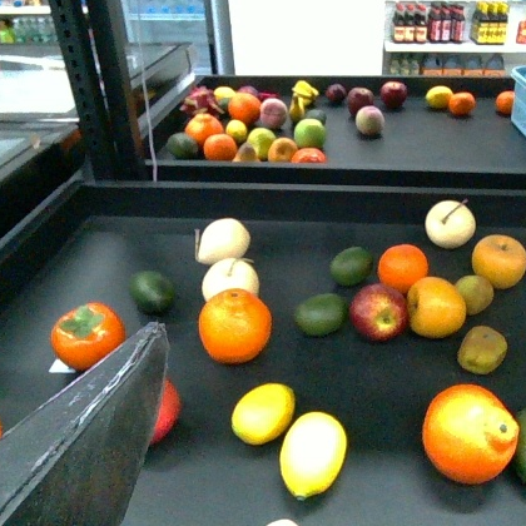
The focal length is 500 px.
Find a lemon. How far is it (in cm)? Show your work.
Location: (263, 412)
Edges: (240, 437), (289, 387)
Span in pixels = √((289 − 240)² + (437 − 387)²) = 70 px
Physical span ≈ 7.8 cm
Depth = focal length × physical span ÷ span in pixels = 500 × 7.8 ÷ 70 = 55.7 cm
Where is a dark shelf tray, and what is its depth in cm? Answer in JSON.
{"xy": [90, 244], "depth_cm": 94.2}
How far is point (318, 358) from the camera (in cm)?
68.1
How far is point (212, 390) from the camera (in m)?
0.64
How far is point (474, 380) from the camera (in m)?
0.65
